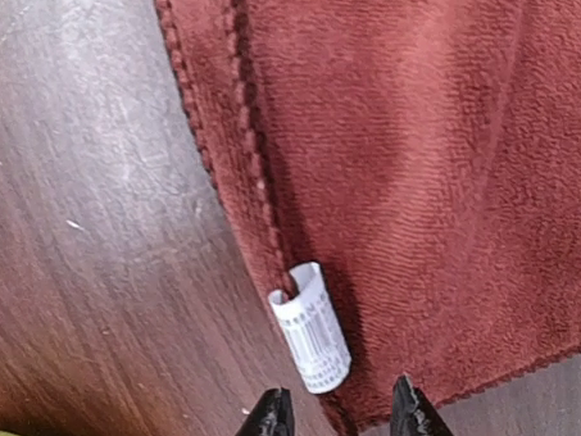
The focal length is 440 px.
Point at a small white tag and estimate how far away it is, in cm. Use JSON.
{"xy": [307, 318], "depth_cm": 10.0}
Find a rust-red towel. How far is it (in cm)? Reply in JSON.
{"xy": [429, 63], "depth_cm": 10.0}
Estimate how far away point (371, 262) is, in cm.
10.9
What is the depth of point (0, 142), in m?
0.095
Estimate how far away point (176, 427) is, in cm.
12.3
